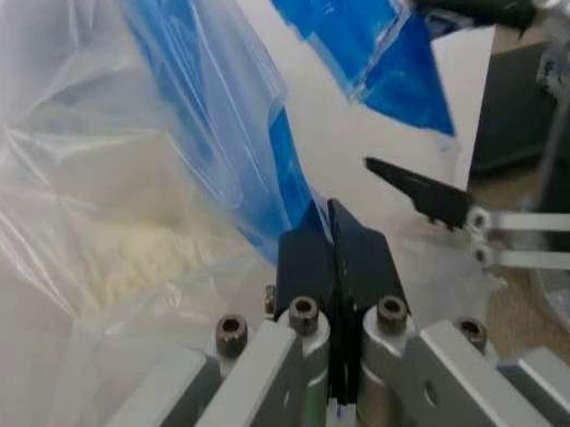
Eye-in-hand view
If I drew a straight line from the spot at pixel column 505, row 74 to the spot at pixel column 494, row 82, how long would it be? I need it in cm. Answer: Roughly 5.9 cm in a straight line.
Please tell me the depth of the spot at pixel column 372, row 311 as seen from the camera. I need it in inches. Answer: Somewhere near 3.6 in.
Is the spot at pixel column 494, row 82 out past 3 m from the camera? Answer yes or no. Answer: No.
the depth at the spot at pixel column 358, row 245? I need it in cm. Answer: Roughly 11.3 cm from the viewpoint.
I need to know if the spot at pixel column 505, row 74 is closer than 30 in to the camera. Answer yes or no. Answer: No.
